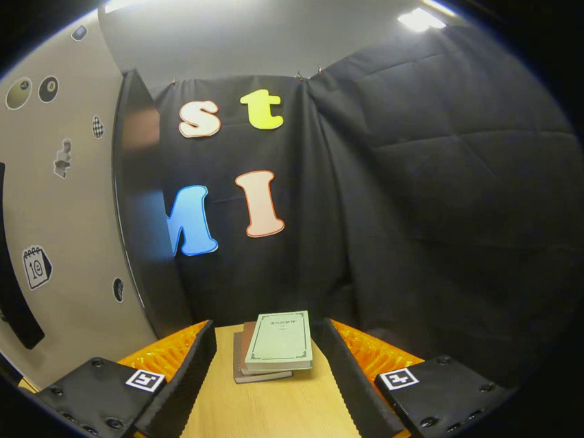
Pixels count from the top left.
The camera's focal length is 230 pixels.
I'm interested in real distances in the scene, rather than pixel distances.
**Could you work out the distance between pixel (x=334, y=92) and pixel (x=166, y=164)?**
0.798 m.

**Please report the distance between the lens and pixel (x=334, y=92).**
0.802 m.

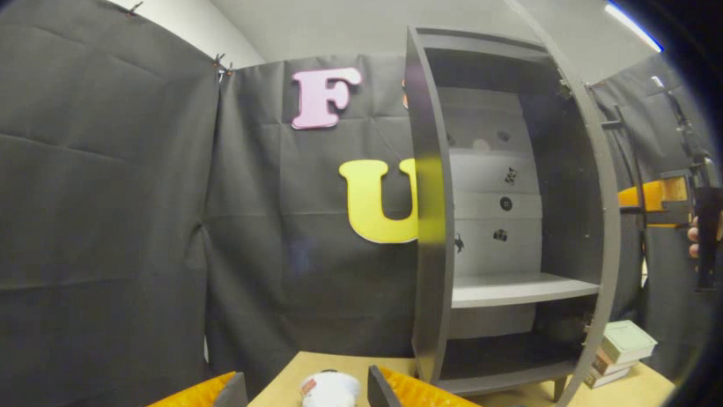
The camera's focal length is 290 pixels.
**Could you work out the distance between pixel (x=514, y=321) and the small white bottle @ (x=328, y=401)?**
0.598 m.

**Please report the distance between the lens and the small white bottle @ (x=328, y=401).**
0.455 m.

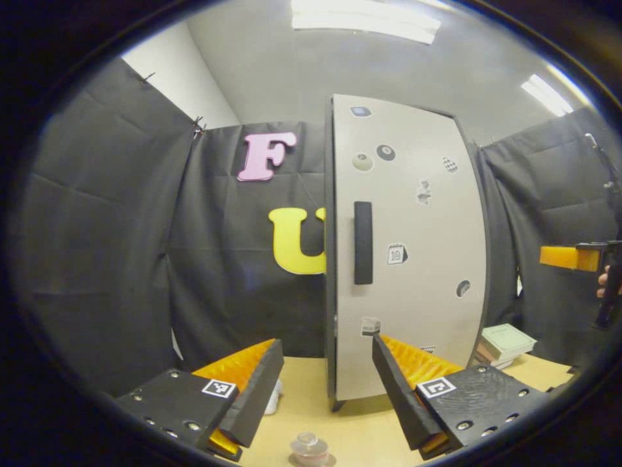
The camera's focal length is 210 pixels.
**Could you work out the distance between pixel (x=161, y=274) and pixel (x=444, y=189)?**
1.179 m.

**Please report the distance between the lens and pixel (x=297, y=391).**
0.522 m.

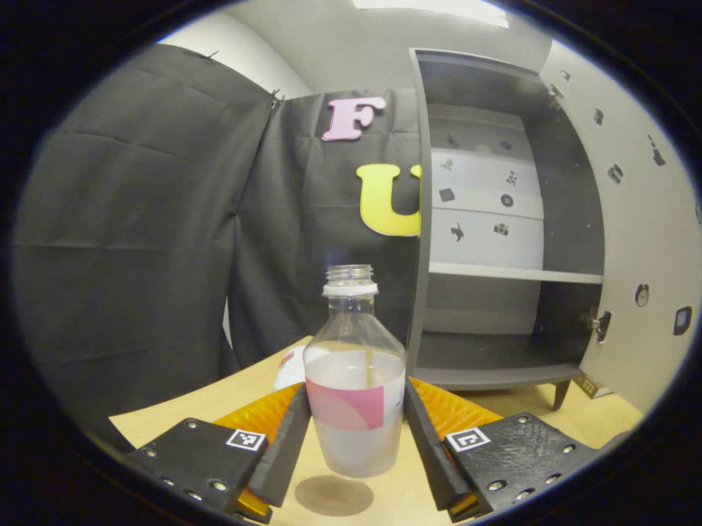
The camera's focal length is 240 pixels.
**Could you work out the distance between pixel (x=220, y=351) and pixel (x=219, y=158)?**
1.003 m.

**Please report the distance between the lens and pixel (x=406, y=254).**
0.787 m.

